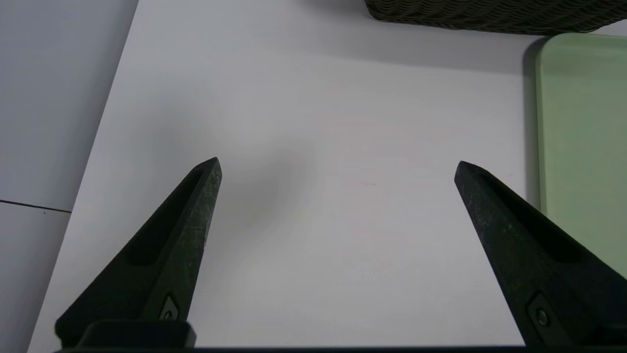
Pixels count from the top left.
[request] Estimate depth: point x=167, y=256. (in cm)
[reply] ~7.4 cm
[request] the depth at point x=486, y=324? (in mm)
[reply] ~259 mm
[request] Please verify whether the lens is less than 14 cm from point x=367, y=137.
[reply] No
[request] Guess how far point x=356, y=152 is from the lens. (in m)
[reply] ~0.301 m
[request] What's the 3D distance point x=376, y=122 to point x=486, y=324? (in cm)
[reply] ~20.0 cm
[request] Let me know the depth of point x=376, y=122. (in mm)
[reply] ~308 mm
